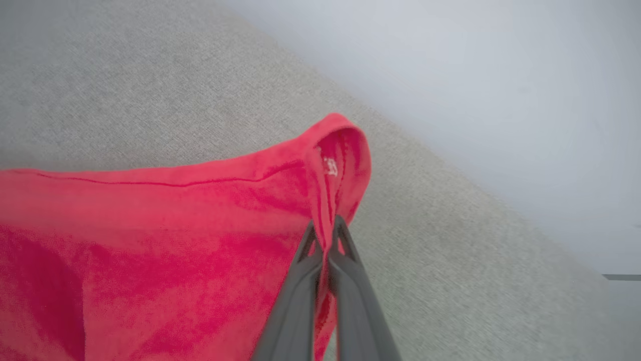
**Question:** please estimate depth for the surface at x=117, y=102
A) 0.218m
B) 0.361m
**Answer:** A)

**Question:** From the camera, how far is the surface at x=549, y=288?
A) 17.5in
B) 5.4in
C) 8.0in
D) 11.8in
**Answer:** C)

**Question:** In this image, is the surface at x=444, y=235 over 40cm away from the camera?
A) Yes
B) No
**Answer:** B)

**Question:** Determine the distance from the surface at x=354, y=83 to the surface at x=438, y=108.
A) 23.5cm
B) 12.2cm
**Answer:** B)

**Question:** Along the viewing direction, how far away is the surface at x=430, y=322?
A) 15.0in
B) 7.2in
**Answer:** B)

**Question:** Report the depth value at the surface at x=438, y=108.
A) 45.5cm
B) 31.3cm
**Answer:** B)

